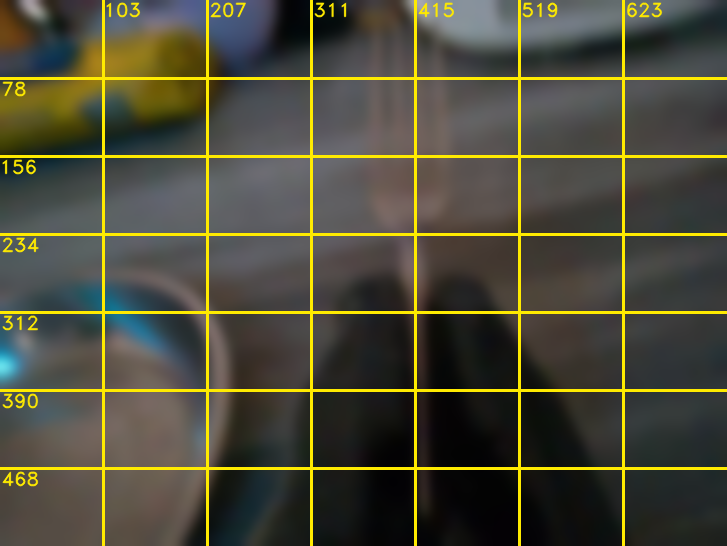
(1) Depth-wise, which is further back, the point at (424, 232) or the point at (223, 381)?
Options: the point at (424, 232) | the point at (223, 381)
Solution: the point at (223, 381)
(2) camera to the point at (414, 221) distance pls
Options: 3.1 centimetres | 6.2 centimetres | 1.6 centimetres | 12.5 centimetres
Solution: 12.5 centimetres
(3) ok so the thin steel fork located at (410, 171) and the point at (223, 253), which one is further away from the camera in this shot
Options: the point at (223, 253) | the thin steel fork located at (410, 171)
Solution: the point at (223, 253)
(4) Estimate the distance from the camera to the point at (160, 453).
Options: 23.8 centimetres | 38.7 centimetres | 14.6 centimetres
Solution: 14.6 centimetres
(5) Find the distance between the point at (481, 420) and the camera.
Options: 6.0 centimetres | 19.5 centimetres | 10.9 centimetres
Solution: 6.0 centimetres
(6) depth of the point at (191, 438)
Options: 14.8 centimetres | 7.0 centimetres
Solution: 14.8 centimetres
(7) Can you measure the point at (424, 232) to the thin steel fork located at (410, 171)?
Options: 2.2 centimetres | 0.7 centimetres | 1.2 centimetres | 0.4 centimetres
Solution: 2.2 centimetres
